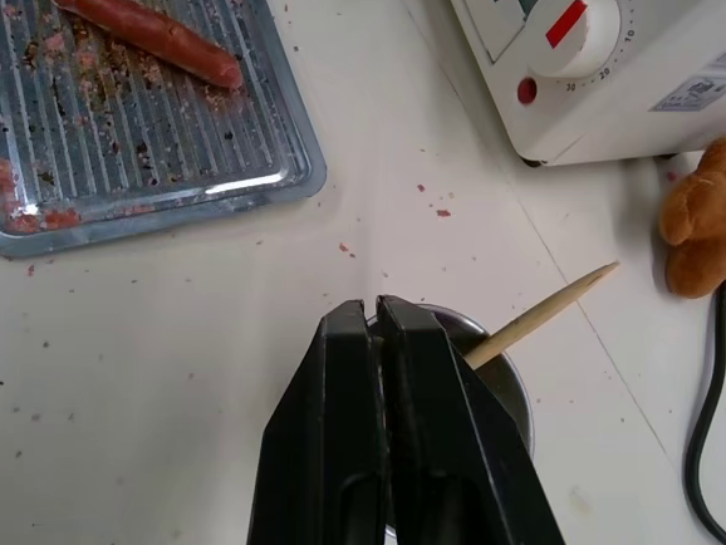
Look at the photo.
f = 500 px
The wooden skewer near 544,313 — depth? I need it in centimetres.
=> Maybe 12.6 cm.
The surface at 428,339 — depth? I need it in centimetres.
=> Maybe 7.6 cm.
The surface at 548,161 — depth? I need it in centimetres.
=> Maybe 28.3 cm.
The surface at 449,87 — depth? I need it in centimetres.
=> Maybe 31.8 cm.
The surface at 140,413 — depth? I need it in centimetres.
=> Maybe 19.1 cm.
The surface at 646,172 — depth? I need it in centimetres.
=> Maybe 35.3 cm.
